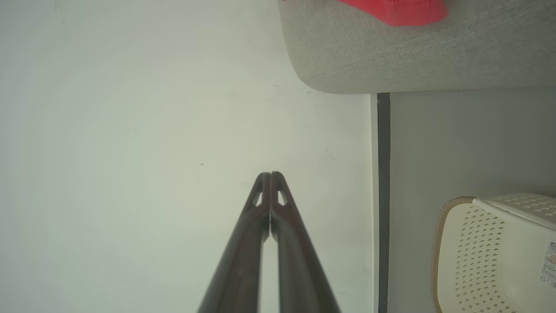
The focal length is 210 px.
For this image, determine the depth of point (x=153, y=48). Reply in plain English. The z-distance from the camera to point (x=153, y=48) is 51.3 cm.
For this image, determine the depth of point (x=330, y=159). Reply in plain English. The z-distance from the camera to point (x=330, y=159) is 67.4 cm.
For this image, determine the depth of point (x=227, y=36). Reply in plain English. The z-distance from the camera to point (x=227, y=36) is 53.7 cm.
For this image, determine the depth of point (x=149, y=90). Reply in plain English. The z-distance from the camera to point (x=149, y=90) is 53.7 cm.
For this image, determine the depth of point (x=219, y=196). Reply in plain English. The z-distance from the camera to point (x=219, y=196) is 64.4 cm.
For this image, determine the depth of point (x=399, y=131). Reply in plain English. The z-distance from the camera to point (x=399, y=131) is 59.5 cm.
